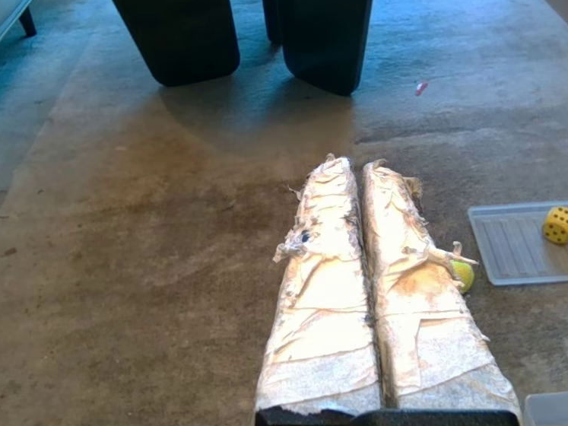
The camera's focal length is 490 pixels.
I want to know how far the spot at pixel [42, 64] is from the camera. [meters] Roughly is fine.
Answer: Close to 1.6 metres.
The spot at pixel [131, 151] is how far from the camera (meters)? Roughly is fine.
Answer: That's 1.2 metres.
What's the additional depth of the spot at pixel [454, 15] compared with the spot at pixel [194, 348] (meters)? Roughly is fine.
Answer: Looks like 0.7 metres.
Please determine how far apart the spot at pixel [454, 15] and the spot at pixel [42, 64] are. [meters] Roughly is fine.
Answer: Approximately 1.3 metres.
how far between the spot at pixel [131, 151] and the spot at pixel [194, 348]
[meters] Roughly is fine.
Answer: Looks like 0.6 metres.
